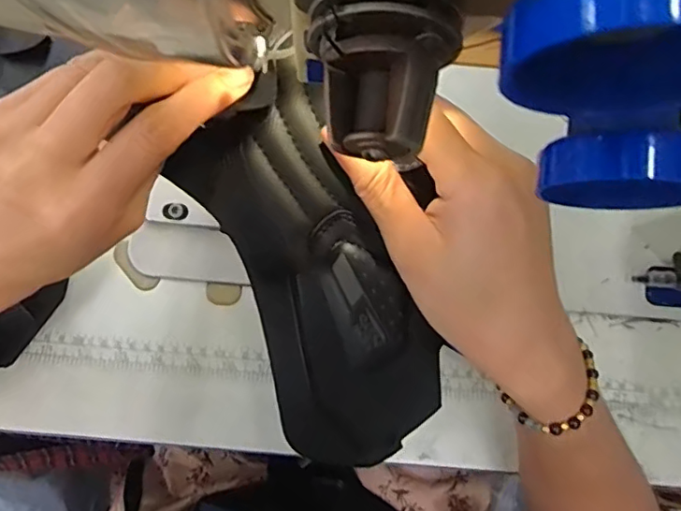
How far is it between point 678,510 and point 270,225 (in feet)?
1.299

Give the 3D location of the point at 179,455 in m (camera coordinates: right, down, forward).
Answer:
(-0.163, 0.201, 0.570)

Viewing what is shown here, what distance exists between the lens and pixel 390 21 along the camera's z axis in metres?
0.099

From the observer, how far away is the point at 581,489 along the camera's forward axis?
0.974 feet

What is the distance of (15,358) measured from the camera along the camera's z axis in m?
0.395

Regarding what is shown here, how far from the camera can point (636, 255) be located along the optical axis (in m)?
0.422

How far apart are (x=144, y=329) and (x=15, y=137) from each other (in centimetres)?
23.2

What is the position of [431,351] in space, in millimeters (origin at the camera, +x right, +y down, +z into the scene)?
(39, 41, 246)

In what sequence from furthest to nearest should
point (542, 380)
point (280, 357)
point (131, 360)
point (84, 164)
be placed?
point (131, 360)
point (280, 357)
point (542, 380)
point (84, 164)

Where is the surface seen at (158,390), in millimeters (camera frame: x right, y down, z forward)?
(-127, 94, 395)

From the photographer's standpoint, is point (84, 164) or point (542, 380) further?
point (542, 380)

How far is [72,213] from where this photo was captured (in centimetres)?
19.1

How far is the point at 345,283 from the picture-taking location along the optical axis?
0.237 m

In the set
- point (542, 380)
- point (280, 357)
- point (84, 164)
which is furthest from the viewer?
point (280, 357)

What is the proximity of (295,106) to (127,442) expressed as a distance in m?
0.277

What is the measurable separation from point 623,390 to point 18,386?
425 millimetres

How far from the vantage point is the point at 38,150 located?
7.38 inches

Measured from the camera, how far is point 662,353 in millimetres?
411

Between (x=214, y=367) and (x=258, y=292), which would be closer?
(x=258, y=292)

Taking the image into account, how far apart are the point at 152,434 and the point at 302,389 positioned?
0.192m

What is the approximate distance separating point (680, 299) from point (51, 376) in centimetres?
45.3

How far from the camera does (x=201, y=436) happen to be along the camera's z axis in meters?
0.390
